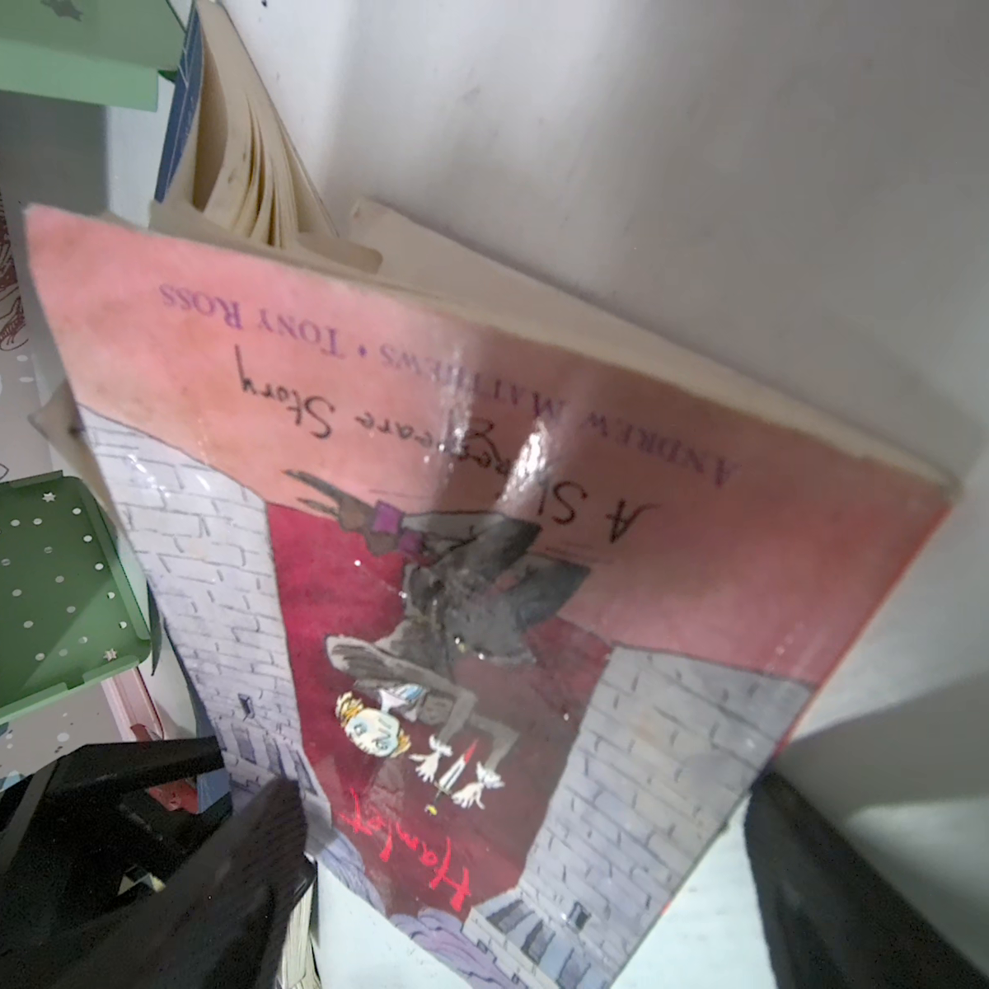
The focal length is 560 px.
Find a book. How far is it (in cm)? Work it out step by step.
Position in the image: (523, 564)
Edge pixels: (28, 250), (762, 768)
Size in pixels = sqrt((762 - 28)**2 + (768 - 250)**2) = 898 px
Physical size ~ 13.3 cm
Depth = focal length * physical size / size in pixels = 560 * 13.3 / 898 = 8.3 cm
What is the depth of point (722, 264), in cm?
7.4
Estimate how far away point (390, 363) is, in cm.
7.7
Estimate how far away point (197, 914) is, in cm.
6.6
